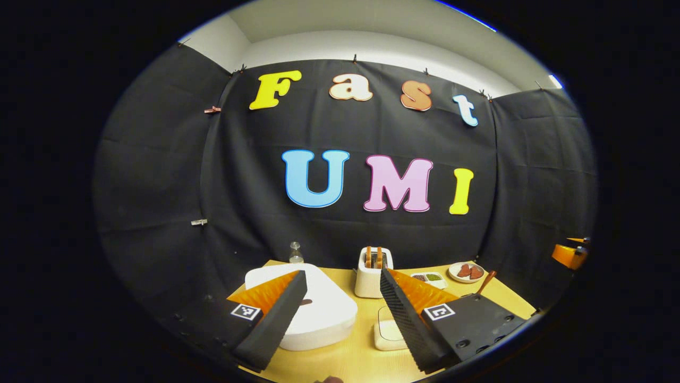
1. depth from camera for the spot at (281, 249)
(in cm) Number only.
80.9
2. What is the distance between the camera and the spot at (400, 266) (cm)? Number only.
80.6
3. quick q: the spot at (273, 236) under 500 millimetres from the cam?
No
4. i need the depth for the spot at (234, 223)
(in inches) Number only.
31.8
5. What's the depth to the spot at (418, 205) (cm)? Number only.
78.6
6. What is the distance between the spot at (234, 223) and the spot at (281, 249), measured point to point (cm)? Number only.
32.4
